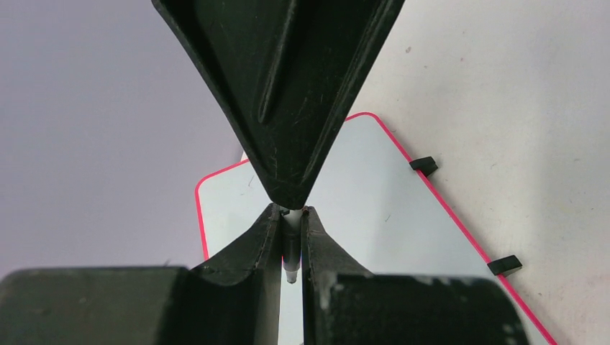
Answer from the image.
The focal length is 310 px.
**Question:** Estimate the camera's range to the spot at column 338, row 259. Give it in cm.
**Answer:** Approx. 8.3 centimeters.

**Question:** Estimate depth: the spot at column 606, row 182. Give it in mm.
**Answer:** Approx. 301 millimeters.

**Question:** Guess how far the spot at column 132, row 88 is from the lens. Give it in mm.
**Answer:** Approx. 579 millimeters.

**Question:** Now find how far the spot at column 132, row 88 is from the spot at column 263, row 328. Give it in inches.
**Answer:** Approx. 24.5 inches.

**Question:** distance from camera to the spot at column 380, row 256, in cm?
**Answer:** Approx. 35.1 centimeters.

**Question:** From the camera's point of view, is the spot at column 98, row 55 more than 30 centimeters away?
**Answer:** Yes.

